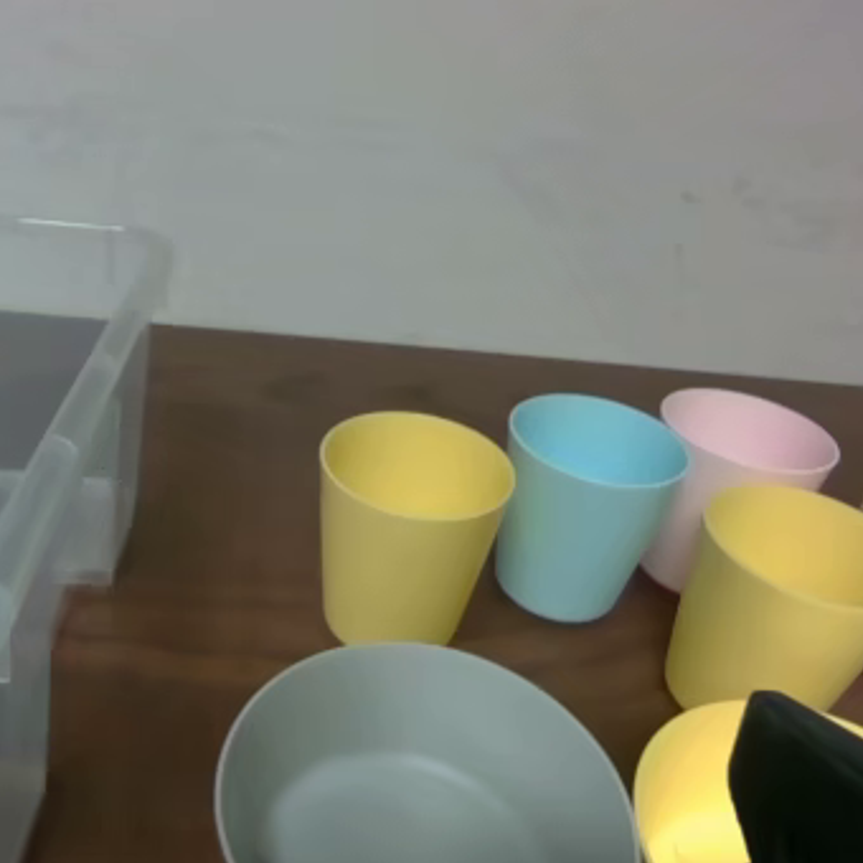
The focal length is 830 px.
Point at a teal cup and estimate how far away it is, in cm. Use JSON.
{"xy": [597, 483], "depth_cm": 31.5}
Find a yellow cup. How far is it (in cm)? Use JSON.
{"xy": [417, 473], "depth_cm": 35.0}
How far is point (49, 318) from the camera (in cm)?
36.2
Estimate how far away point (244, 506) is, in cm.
42.2
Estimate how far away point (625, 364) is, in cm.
62.2
